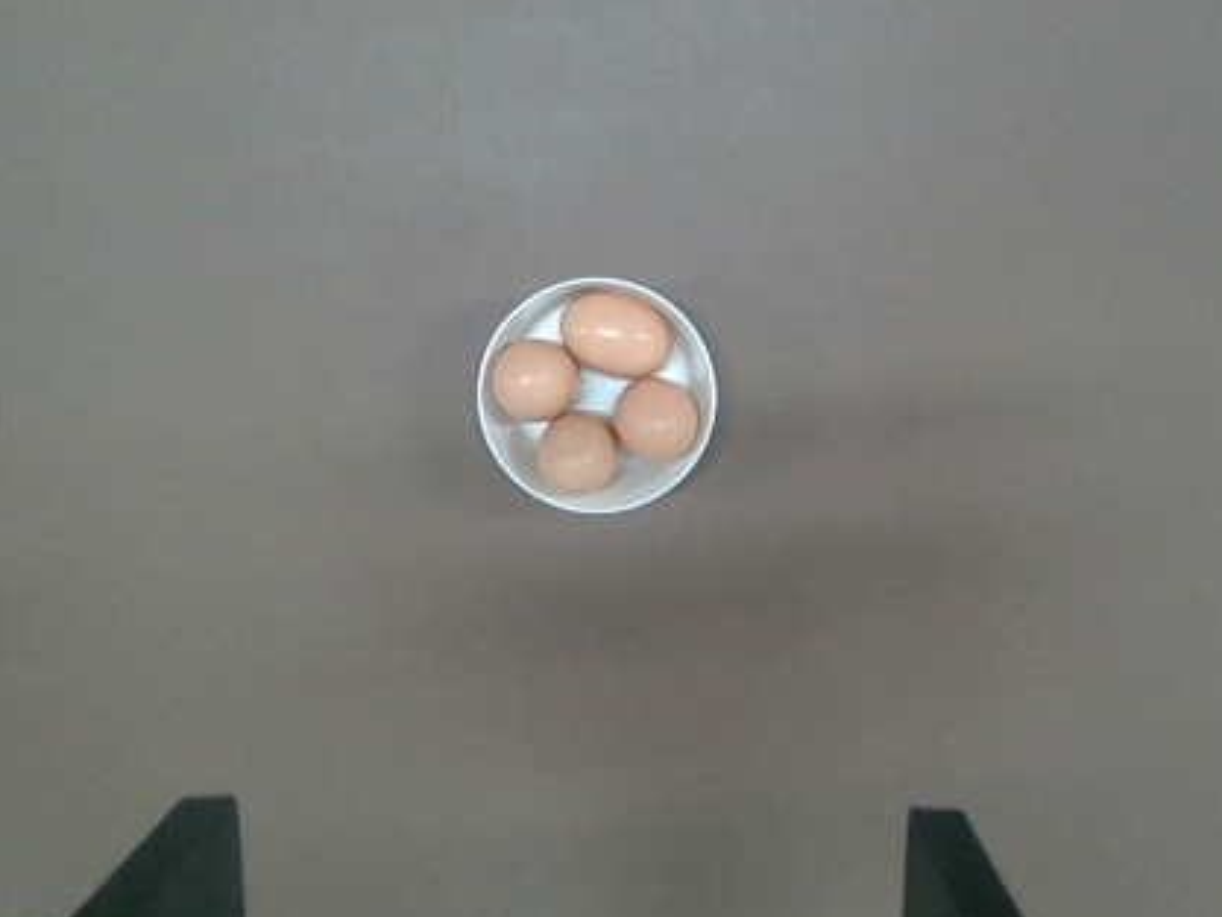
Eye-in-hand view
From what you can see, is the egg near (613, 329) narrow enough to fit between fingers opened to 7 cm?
yes

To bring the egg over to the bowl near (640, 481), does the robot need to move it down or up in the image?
down

